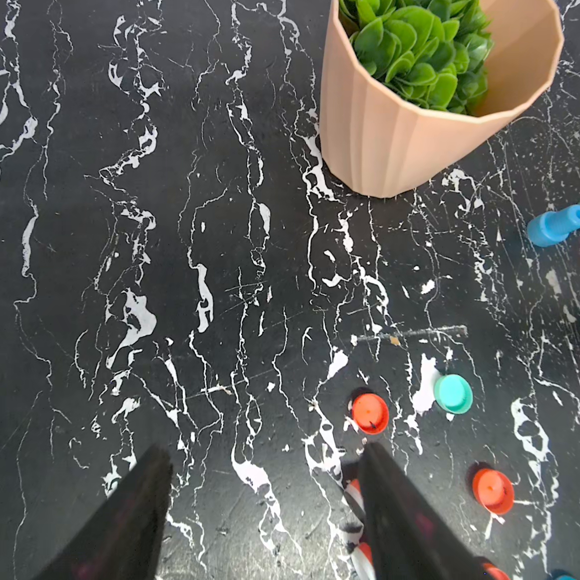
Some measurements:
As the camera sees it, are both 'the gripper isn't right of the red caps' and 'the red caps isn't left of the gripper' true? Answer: Yes.
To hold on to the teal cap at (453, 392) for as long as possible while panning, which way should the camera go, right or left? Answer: Right.
